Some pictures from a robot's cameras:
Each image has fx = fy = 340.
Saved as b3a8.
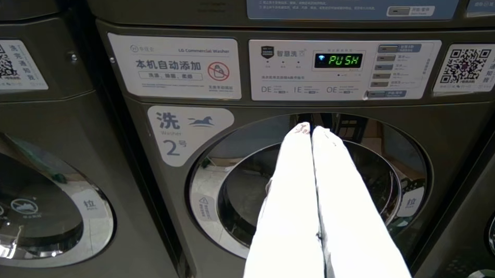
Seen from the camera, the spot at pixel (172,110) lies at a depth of 60 cm.
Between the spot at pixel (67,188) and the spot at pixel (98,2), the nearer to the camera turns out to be the spot at pixel (98,2).
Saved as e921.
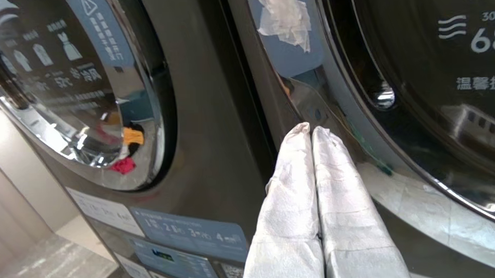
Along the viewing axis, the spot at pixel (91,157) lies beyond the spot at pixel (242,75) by 26 cm.
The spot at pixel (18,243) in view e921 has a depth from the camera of 137 cm.
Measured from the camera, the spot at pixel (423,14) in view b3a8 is 46 cm away.
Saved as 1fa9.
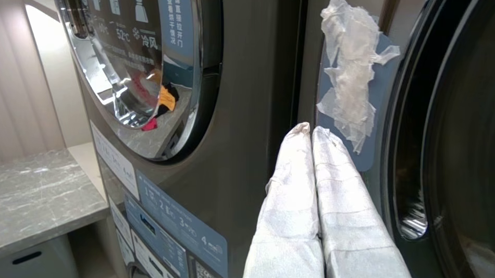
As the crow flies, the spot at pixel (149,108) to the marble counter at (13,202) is 82 cm.
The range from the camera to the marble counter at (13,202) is 117 cm.
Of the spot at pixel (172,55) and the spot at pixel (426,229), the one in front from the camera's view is the spot at pixel (426,229).
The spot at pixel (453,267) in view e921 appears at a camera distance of 32 cm.
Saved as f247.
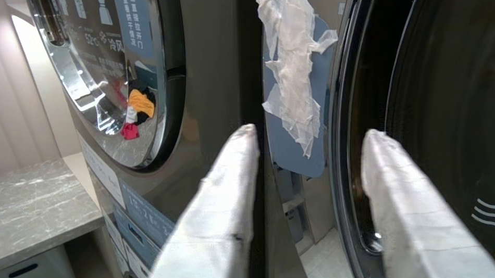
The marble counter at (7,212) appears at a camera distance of 117 cm.
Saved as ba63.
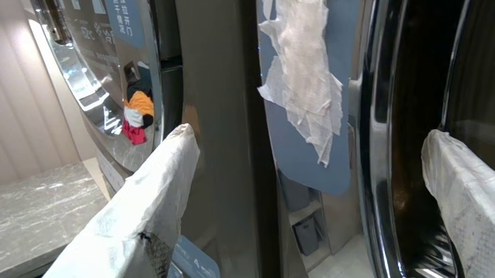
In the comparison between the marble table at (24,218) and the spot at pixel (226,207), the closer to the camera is the spot at pixel (226,207).
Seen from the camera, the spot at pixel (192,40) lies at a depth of 30 cm.
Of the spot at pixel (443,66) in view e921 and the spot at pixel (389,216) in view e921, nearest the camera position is the spot at pixel (443,66) in view e921.
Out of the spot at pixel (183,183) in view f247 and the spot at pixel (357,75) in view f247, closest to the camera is the spot at pixel (357,75) in view f247.
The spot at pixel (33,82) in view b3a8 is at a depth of 59 cm.
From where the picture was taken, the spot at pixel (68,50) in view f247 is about 70 cm away.
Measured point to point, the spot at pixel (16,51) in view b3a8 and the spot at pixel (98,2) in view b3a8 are 16 cm apart.
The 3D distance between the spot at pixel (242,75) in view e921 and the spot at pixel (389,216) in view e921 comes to 23 cm.
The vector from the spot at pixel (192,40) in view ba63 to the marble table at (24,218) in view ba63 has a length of 113 cm.
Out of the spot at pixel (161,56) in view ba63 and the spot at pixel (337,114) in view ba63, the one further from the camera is the spot at pixel (161,56) in view ba63.
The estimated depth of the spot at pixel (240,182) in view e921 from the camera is 47 cm.
